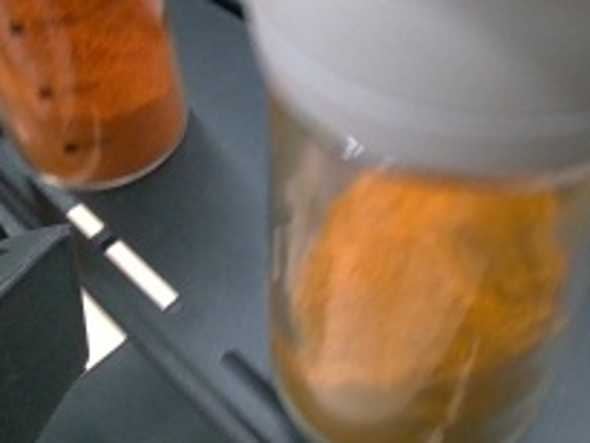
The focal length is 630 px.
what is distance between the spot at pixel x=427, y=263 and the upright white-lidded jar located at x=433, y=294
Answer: 0.007 metres
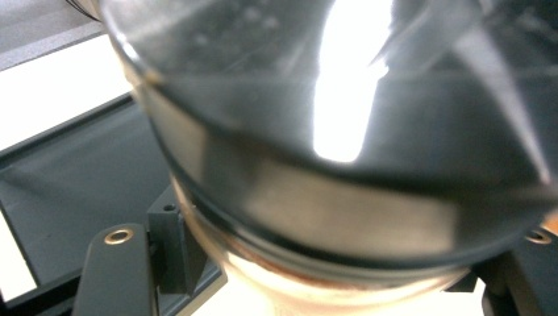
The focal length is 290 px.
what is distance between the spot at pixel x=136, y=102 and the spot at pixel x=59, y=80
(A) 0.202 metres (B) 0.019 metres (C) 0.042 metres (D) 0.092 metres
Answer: (D)
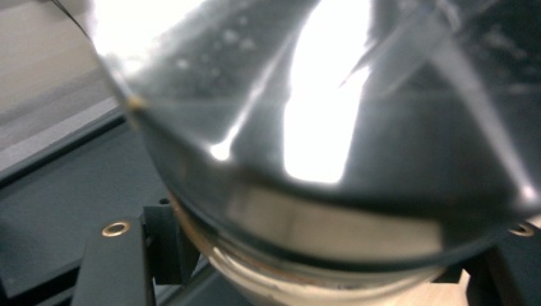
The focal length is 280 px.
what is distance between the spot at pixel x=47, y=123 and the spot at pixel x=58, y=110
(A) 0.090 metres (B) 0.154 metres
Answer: (A)
